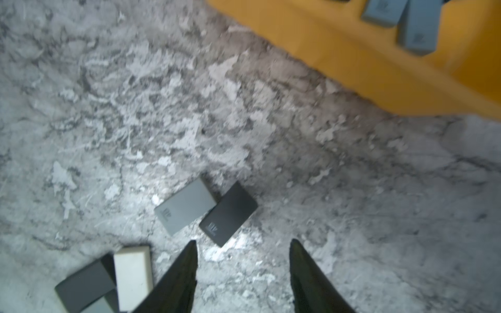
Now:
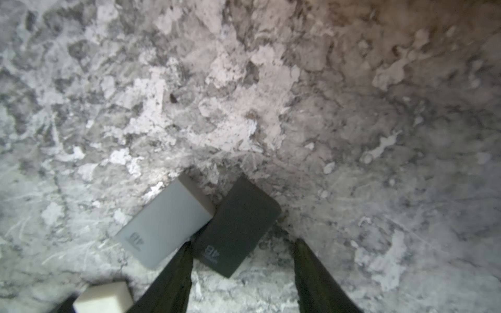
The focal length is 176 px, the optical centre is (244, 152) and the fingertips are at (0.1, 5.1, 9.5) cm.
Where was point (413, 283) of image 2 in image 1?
[341, 271]
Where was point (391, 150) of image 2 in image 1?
[326, 178]
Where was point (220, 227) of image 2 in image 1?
[220, 212]
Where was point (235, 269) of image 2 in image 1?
[225, 243]
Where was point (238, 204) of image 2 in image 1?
[232, 200]
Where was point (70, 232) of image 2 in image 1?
[120, 206]
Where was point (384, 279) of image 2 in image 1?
[323, 265]
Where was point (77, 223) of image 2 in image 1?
[126, 200]
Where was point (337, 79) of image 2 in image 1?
[296, 134]
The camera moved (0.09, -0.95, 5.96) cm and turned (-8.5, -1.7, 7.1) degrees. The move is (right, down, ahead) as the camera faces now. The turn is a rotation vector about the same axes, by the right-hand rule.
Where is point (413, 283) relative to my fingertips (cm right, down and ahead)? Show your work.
Same point in image 1: (341, 271)
Lens distortion: small
With the camera's turn undone = (341, 271) rotated by (8.5, 1.7, -7.1) degrees = (352, 226)
Parallax in x = 352 - 413 = -61 px
Pixels from centre = 352 - 244 = 108 px
Depth = (focal length × move right - pixels from centre × move ahead) / parallax = (176 × 0.09 - 108 × 5.96) / (-61) = (15.84 - 643.68) / (-61) = -627.84 / (-61) = 10.3 cm
Right of the camera ≈ 10.0 cm
Down from the camera ≈ 7.2 cm
Offset = (right, down, depth) - fingertips = (10.0, 7.2, 10.3) - (0.1, 5.1, 9.5) = (9.9, 2.1, 0.8) cm
Between the fingers? no
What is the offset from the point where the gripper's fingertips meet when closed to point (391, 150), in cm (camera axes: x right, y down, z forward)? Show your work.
Same point in image 1: (326, 178)
Lens distortion: small
With the camera's turn undone = (326, 178) rotated by (8.5, 1.7, -7.1) degrees = (333, 141)
Parallax in x = 333 - 391 = -58 px
Pixels from centre = 333 - 244 = 89 px
Depth = (focal length × move right - pixels from centre × move ahead) / parallax = (176 × 0.09 - 89 × 5.96) / (-58) = (15.84 - 530.44) / (-58) = -514.6 / (-58) = 8.9 cm
Right of the camera = (x - centre x) × depth / focal length = (391 - 244) × 8.9 / 176 = 7.4 cm
Down from the camera = (y - centre y) × depth / focal length = (150 - 152) × 8.9 / 176 = -0.1 cm
Offset = (right, down, depth) - fingertips = (7.4, -0.1, 8.9) - (0.1, 5.1, 9.5) = (7.3, -5.2, -0.6) cm
Between the fingers? no
